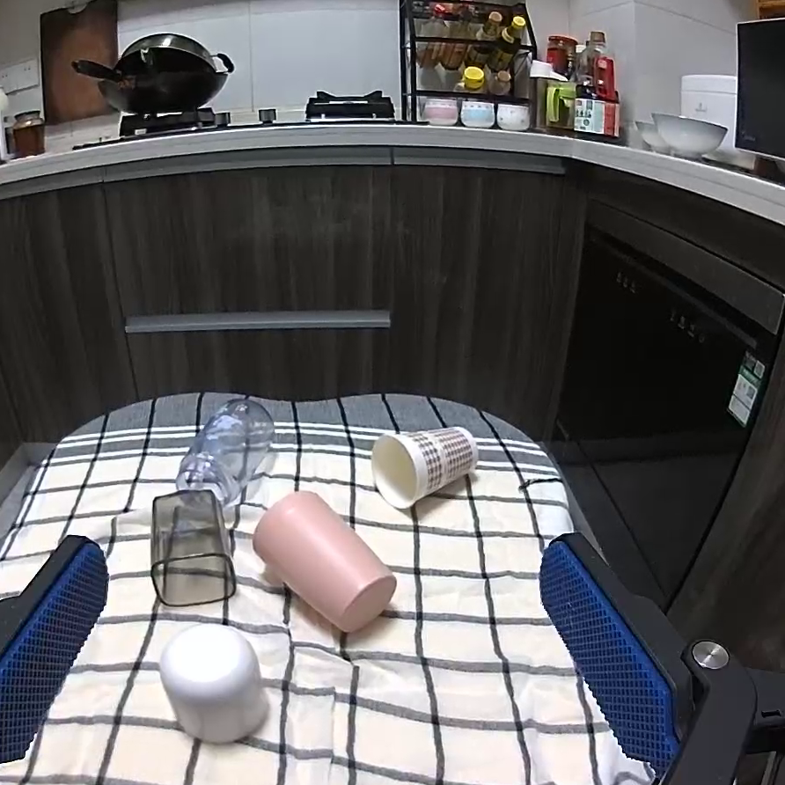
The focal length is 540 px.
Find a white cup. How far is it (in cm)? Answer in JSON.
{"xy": [414, 466], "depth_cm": 48.8}
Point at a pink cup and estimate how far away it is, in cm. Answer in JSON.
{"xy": [303, 538], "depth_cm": 40.6}
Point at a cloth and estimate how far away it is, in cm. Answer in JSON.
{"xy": [435, 765], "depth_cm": 28.5}
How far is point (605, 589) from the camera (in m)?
0.084
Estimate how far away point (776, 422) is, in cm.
46.2
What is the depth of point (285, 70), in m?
1.387
